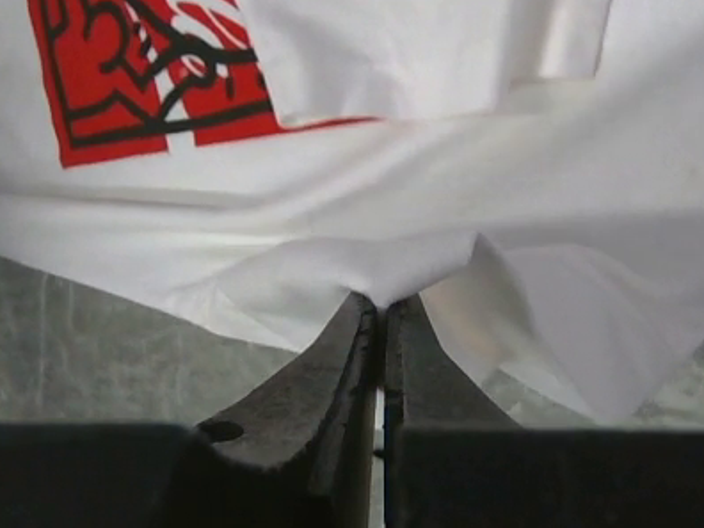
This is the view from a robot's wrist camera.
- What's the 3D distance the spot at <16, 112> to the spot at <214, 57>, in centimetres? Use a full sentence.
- distance from the spot at <16, 112> to the spot at <214, 57> is roughly 18.6 centimetres
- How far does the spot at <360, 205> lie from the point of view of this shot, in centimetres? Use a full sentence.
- The distance between the lens and the spot at <360, 205> is 31.9 centimetres.
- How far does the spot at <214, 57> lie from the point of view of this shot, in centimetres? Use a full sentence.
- Along the camera's viewing axis, the spot at <214, 57> is 34.6 centimetres out.
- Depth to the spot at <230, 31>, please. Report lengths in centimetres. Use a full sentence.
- Looking through the camera, the spot at <230, 31> is about 33.6 centimetres away.
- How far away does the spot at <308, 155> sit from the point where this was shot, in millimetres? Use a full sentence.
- The camera is separated from the spot at <308, 155> by 329 millimetres.
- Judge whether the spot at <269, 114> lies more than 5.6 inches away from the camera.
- Yes.
